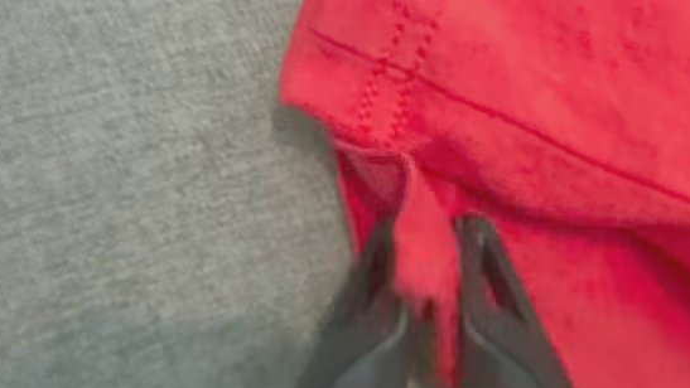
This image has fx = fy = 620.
camera range to point x=664, y=110: 0.093 m.
point x=117, y=183 depth value: 0.092 m.
point x=105, y=13 ↔ point x=616, y=90 distance: 0.081 m.
estimated depth of point x=548, y=40: 0.098 m.
point x=105, y=13 depth estimate: 0.101 m.
point x=203, y=122 observed depth: 0.097 m.
point x=341, y=135 depth value: 0.095 m.
range point x=203, y=122 to point x=341, y=135: 0.021 m.
